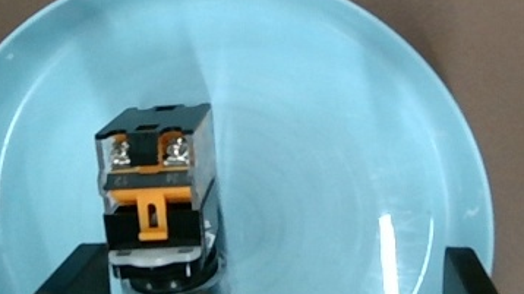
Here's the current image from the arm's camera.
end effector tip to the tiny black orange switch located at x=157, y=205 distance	4.1 centimetres
